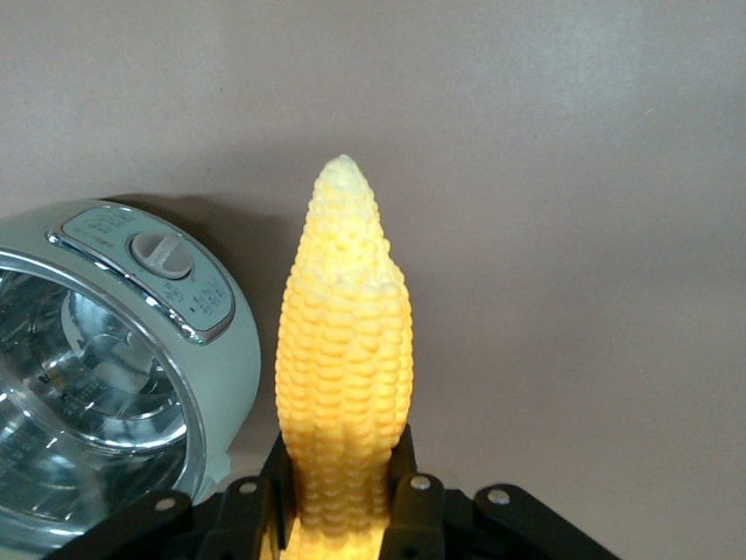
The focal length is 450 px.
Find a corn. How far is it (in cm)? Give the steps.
Location: (343, 382)
Endpoints: (276, 357), (410, 357)
Size in pixels = 410 - 276 = 134 px
Real size ≈ 3.9 cm
Distance = focal length · real size / size in pixels = 450 · 3.9 / 134 = 13.1 cm
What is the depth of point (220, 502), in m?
0.112
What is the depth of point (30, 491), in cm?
33.0
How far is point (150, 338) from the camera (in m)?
0.254
